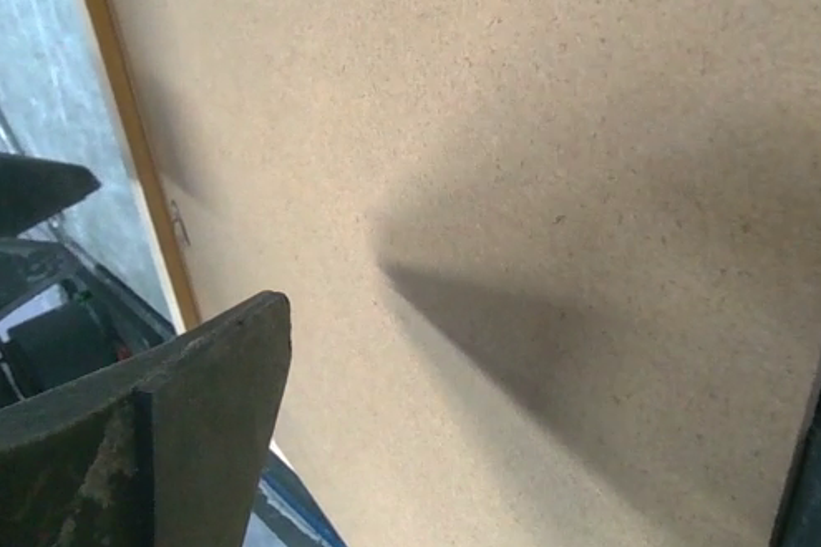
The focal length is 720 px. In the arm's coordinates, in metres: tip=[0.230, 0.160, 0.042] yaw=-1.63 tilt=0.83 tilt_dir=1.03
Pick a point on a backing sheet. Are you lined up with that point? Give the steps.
Backing sheet: at (531, 73)
Where the gripper would land, going straight down: (473, 309)
Error right in the picture ≈ 0.021 m
Error up in the picture ≈ 0.056 m
Picture right, in the arm's axes = (cos(yaw), sin(yaw)) = (cos(-1.63), sin(-1.63)) = (-0.059, -0.998)
Picture up, in the arm's axes = (-sin(yaw), cos(yaw)) = (0.998, -0.059)
Move = error right × picture right + error up × picture up = 0.021 × (-0.059, -0.998) + 0.056 × (0.998, -0.059) = (0.055, -0.024) m
Target = tip + move = (0.230, 0.160) + (0.055, -0.024) = (0.285, 0.136) m
Distance to move = √(0.055² + (-0.024)²) = 0.060 m
Lined up (within 0.02 m)? 0.060 ≥ 0.02, so no
